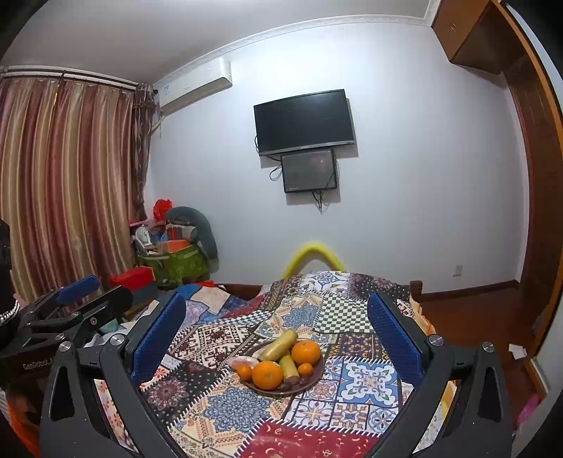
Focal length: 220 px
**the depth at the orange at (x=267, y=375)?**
Depth: 359 mm.

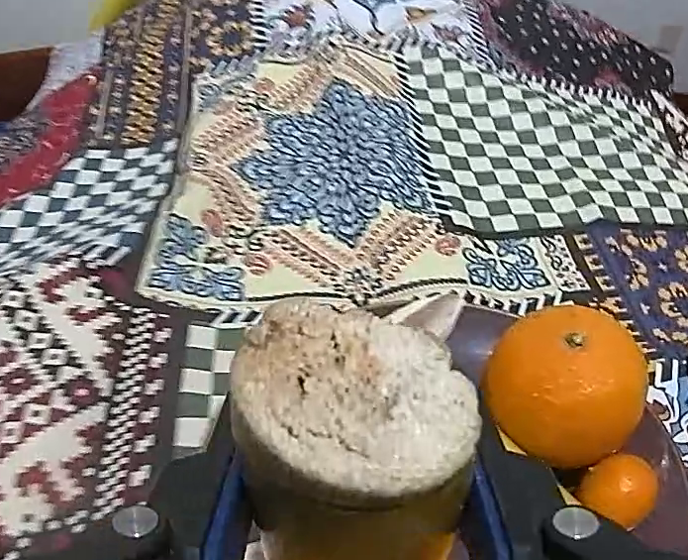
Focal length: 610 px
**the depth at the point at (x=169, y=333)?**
Depth: 284 mm.

